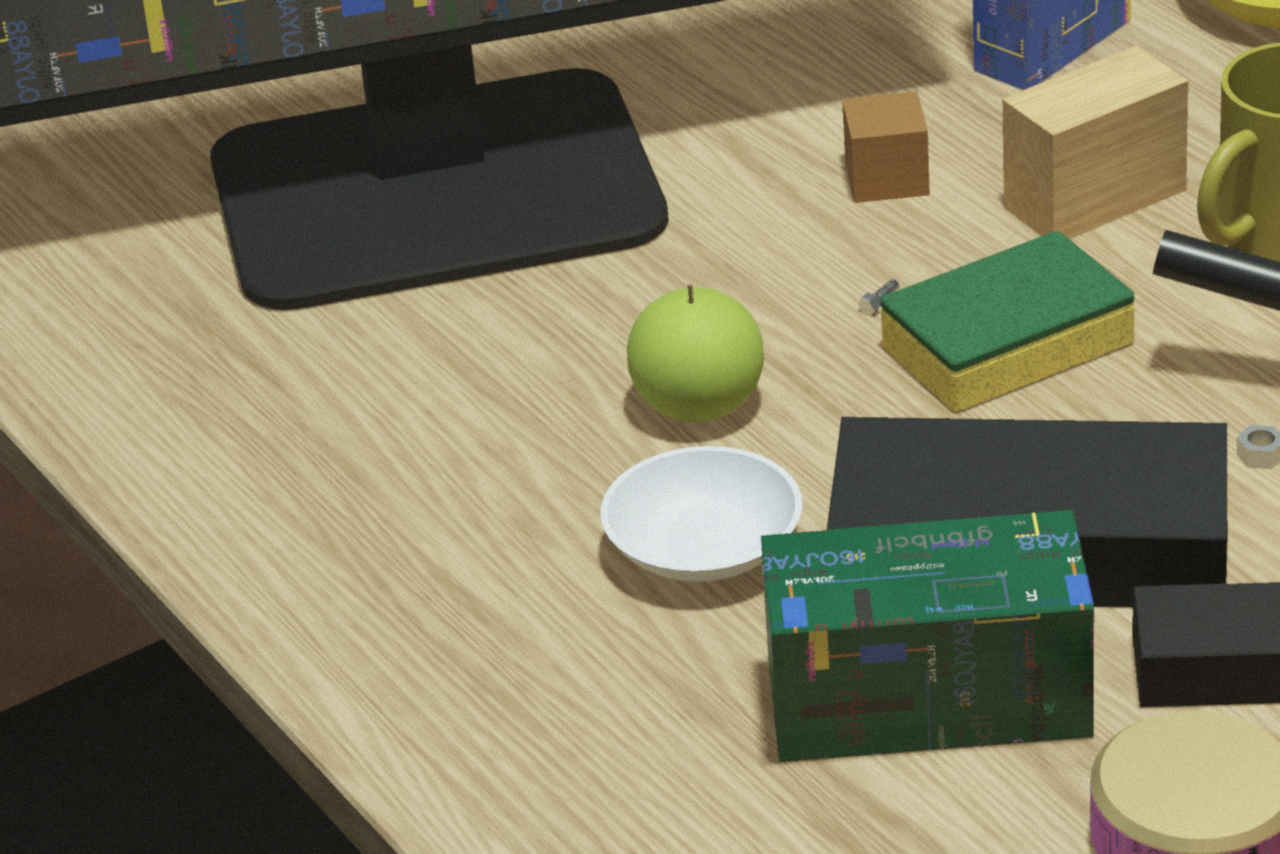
Give me the range from the camera to the block located at (1095, 143). [meters] Use a full sentence. The camera's distance to the block located at (1095, 143) comes out to 1.88 metres.
Give me the range from the camera to the sponge located at (1007, 320). [meters] Use a full sentence. The camera's distance to the sponge located at (1007, 320) comes out to 1.80 metres.
Give me the range from the camera to the box located at (928, 636). [meters] Use a full sentence. The camera's distance to the box located at (928, 636) comes out to 1.56 metres.
Give me the range from the camera to the spot at pixel (387, 63). [meters] Use a full sentence. The camera's distance to the spot at pixel (387, 63) comes out to 1.93 metres.
Give me the range from the camera to the spot at pixel (898, 517). [meters] Use a full sentence. The camera's distance to the spot at pixel (898, 517) comes out to 1.67 metres.
Give me the range from the camera to the spot at pixel (934, 735). [meters] Use a full sentence. The camera's distance to the spot at pixel (934, 735) comes out to 1.60 metres.
Report the point-to-point distance between the box located at (928, 636) and the sponge located at (1007, 320). [meters] Use a full sentence. Going straight from the box located at (928, 636) to the sponge located at (1007, 320) covers 0.28 metres.
